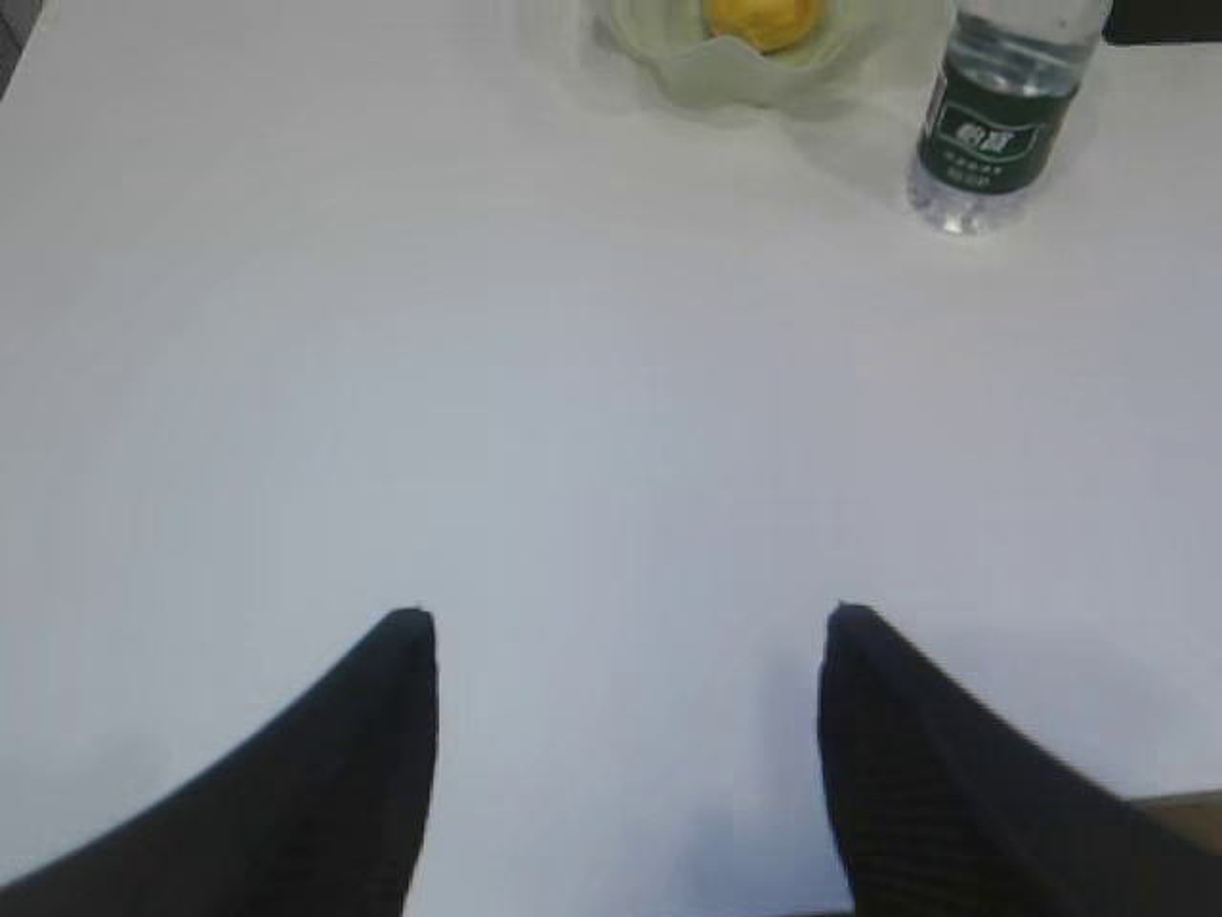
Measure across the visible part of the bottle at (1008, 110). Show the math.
Actual size: about 5.5 cm
Edge pixels: (936, 90), (1061, 125)
Size in pixels = sqrt((1061 - 936)^2 + (125 - 90)^2) = 130 px
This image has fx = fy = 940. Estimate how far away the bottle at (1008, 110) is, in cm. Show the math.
Distance from the camera = focal length * actual size / size in pixels = 940 * 5.5 / 130 = 39.8 cm
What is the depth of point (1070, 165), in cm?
49.0
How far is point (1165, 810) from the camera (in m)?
0.311
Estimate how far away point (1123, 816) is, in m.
0.074
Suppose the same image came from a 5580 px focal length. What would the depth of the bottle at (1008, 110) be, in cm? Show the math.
Distance from the camera = focal length * actual size / size in pixels = 5580 * 5.5 / 130 = 236.1 cm
